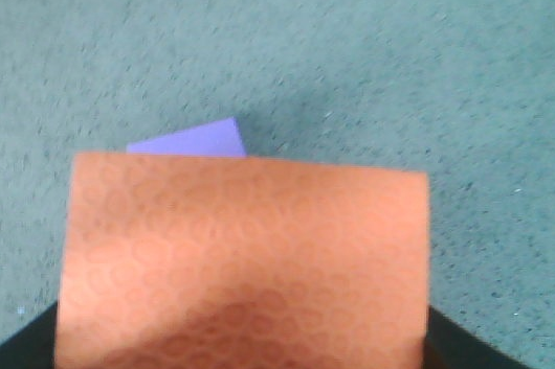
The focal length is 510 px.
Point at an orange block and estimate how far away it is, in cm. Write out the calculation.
Position in the image: (244, 306)
Edge pixels: (59, 307), (425, 320)
Apparent size = √((425 − 59)² + (320 − 307)²) = 366 px
Actual size ≈ 6.1 cm
Depth = focal length × actual size / apparent size = 510 × 6.1 / 366 = 8.5 cm
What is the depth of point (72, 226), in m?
0.084
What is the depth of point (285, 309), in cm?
8.5
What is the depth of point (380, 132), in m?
0.329
